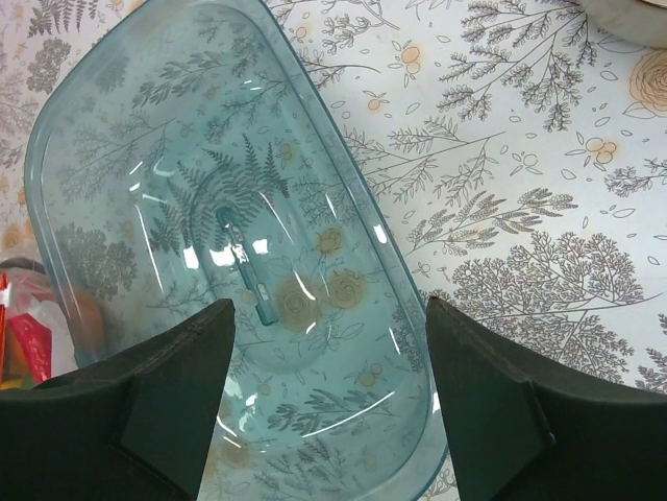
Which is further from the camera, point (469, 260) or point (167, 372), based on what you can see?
point (469, 260)

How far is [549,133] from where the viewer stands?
0.849 ft

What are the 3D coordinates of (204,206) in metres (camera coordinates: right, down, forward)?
(-0.113, -0.043, 0.359)

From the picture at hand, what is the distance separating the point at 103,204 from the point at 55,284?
0.12 metres

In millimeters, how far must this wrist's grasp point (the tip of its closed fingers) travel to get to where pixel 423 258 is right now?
154

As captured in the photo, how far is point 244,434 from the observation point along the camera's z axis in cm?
34.1

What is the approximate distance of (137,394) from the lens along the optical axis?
0.08 metres

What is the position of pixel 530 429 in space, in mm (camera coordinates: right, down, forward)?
(34, 30, 70)

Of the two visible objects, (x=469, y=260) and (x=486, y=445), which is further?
(x=469, y=260)

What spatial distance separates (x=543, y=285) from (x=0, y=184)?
56.9cm

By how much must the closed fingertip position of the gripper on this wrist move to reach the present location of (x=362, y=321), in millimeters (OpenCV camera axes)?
(22, 30, 155)

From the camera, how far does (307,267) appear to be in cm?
32.1

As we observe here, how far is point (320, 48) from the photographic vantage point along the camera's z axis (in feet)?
1.05

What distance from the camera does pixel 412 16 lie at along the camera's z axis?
292 mm

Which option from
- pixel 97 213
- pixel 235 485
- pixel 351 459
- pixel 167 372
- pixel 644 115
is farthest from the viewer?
pixel 97 213

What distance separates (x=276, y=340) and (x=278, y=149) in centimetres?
15.4

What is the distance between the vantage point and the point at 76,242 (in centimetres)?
42.0

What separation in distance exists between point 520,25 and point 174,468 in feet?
1.01

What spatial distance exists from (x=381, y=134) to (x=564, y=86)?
120 millimetres

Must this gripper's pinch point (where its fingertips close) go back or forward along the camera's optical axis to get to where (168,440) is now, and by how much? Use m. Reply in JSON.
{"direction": "back", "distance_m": 0.059}

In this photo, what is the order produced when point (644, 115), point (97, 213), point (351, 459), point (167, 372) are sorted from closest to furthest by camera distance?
1. point (167, 372)
2. point (644, 115)
3. point (351, 459)
4. point (97, 213)

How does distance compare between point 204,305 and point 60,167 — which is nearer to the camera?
point 204,305

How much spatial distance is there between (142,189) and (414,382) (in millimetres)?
299

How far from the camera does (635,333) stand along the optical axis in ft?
0.79

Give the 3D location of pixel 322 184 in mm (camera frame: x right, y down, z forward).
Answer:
(-9, -55, 317)

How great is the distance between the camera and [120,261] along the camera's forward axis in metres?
0.40

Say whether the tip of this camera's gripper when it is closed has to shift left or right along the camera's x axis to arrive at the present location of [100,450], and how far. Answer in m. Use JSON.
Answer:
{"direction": "left", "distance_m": 0.036}
